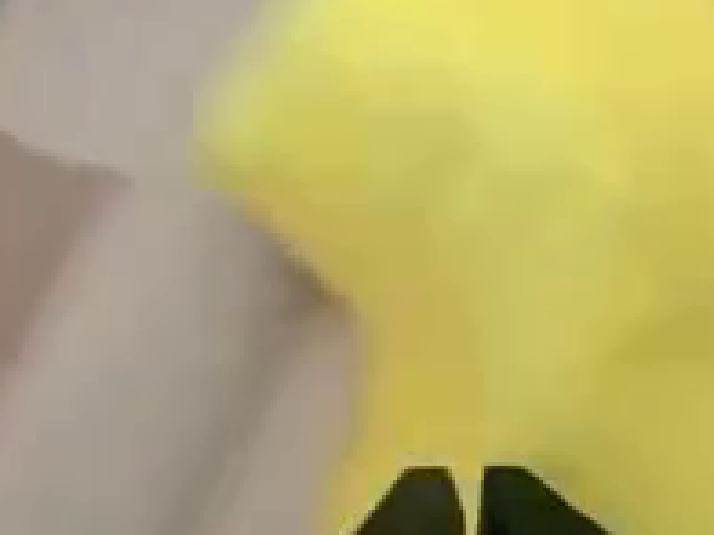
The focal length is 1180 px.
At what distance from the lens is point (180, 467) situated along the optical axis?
17.9cm

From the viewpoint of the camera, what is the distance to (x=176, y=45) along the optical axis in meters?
0.215

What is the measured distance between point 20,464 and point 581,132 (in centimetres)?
10.4

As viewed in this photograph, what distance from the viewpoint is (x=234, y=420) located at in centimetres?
18.0

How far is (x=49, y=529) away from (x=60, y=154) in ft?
0.224

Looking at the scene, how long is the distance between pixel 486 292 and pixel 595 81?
3.1cm

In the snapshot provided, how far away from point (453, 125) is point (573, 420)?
3.8 cm

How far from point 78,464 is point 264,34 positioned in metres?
0.081

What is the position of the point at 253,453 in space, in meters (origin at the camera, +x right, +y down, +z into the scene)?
(-0.016, 0.028, 0.176)

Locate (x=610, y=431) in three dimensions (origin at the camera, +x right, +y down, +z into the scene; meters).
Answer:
(0.028, 0.018, 0.131)

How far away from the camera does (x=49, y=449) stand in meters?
0.187

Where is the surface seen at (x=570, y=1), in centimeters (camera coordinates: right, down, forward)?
(2.7, -3.3, 15.0)

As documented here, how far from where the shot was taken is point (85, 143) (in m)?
0.212

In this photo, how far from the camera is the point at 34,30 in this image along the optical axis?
227 mm

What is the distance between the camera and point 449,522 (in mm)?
92

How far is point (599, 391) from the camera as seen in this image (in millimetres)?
133

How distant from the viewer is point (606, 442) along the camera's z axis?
0.430 ft
